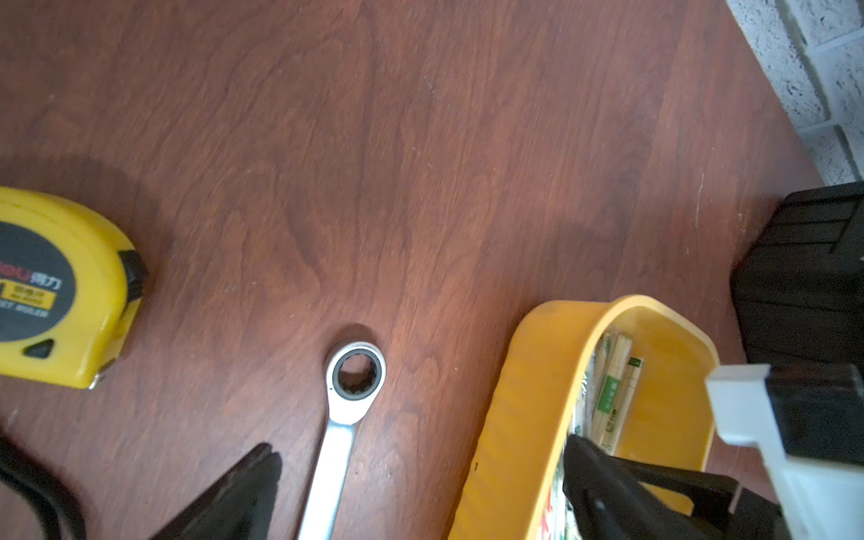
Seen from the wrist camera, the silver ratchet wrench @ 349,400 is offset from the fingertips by 4.0 cm left.
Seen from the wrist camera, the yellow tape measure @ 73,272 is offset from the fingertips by 11.4 cm left.
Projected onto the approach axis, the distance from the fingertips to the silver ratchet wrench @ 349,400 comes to 4.8 cm.
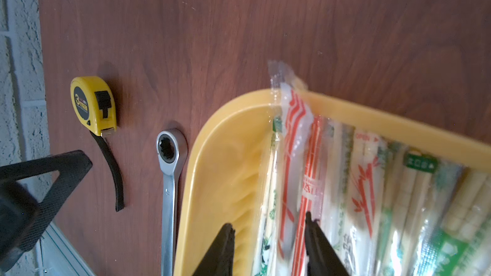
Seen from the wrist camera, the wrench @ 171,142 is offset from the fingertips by 9.9 cm left.
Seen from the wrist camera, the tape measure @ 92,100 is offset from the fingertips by 18.4 cm left.
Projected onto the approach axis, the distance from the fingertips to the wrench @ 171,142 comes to 10.4 cm.
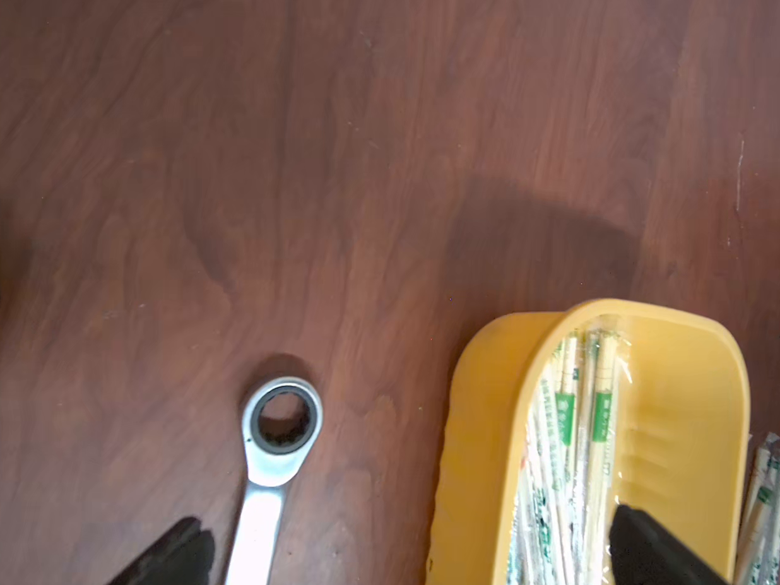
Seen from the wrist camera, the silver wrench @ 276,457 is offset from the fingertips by 5.5 cm left.
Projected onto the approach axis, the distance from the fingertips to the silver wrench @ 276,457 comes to 5.6 cm.
